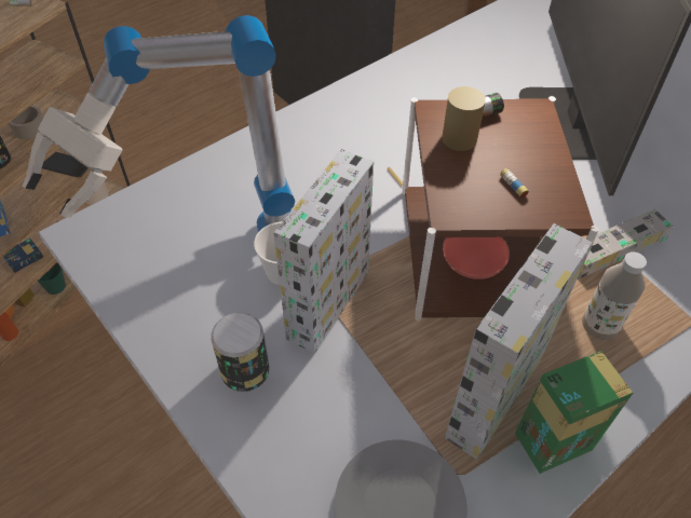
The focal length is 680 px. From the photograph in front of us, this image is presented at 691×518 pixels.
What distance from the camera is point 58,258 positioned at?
1187 mm

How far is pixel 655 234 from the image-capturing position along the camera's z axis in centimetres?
117.7

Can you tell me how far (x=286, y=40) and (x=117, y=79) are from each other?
1.696m

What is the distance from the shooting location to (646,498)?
1.801 meters

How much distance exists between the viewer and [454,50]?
1.576m

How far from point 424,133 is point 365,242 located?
0.194 m

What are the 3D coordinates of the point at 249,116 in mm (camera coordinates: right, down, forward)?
(-139, -208, 995)

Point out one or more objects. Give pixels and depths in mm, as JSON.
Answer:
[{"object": "box", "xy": [325, 248], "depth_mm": 923}, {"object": "battery", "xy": [514, 182], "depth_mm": 981}, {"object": "cylinder", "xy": [463, 118], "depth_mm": 992}, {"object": "can", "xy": [241, 351], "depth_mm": 946}]

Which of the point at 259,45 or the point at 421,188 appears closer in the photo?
the point at 259,45

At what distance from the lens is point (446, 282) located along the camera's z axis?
1.136 metres

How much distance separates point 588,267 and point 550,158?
22.2 centimetres

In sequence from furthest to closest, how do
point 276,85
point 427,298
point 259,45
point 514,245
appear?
point 276,85 > point 514,245 > point 427,298 > point 259,45

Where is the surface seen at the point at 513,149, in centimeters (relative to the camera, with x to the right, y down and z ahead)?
(25.7, -16.8, 104.4)

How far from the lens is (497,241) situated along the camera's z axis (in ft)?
3.818

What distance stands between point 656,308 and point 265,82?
72.6 centimetres

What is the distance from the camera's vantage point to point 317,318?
1013mm

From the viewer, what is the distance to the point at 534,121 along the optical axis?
42.74 inches

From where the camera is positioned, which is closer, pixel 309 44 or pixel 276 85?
pixel 309 44
